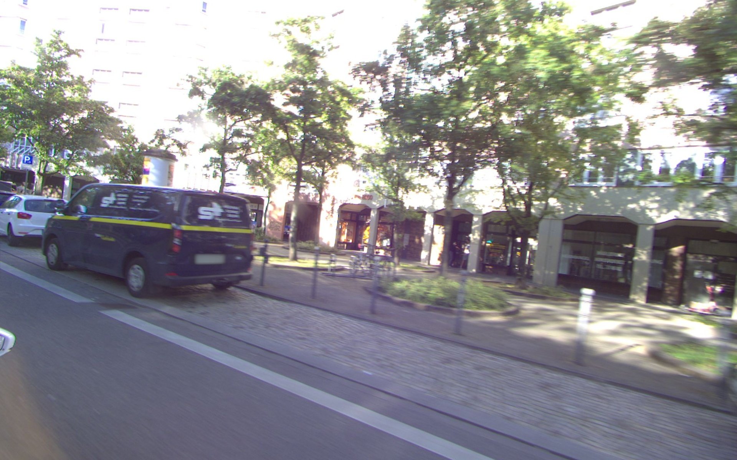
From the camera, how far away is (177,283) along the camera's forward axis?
621cm

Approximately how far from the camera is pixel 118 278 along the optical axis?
22.5 ft

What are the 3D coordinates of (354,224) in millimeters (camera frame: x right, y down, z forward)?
(-1332, -1234, 31668)

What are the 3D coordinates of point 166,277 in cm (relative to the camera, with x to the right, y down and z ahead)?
(-335, 59, 622)

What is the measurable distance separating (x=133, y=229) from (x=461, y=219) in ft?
66.9

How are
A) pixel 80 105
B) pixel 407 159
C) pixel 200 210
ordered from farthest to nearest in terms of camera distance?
pixel 80 105, pixel 407 159, pixel 200 210

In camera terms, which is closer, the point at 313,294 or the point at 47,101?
the point at 313,294

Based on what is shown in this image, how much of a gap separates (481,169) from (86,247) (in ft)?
30.2

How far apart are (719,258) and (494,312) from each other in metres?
15.1

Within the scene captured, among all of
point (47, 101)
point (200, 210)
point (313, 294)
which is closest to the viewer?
point (200, 210)

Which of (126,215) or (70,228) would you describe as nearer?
(126,215)

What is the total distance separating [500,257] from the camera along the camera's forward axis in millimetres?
22686

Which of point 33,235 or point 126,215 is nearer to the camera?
point 126,215

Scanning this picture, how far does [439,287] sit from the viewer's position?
9.10 meters

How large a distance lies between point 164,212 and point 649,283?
2036 cm

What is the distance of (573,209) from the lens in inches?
698

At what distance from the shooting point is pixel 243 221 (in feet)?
24.4

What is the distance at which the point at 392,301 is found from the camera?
8.68m

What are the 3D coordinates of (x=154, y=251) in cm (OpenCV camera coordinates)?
(-359, 18, 630)

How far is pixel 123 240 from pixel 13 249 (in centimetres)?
653

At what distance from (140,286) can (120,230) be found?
3.87 ft

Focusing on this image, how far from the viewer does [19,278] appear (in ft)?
22.9

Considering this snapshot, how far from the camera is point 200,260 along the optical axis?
6553mm
